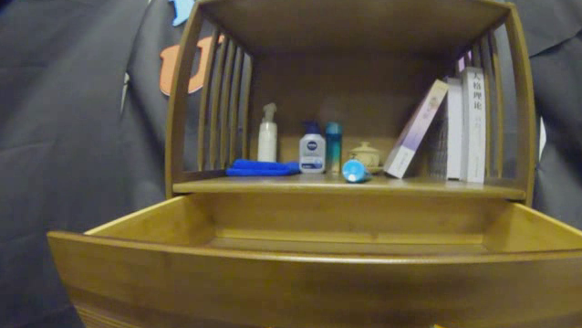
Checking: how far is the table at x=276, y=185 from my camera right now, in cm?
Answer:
Roughly 40.4 cm.
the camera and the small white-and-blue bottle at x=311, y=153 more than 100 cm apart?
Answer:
no
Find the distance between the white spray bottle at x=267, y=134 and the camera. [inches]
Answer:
28.0 in from the camera.
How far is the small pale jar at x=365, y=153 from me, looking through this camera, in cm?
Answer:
Estimated at 63.2 cm.
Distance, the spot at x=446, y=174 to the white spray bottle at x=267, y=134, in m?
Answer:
About 0.420 m, straight-line.
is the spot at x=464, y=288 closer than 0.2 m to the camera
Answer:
yes
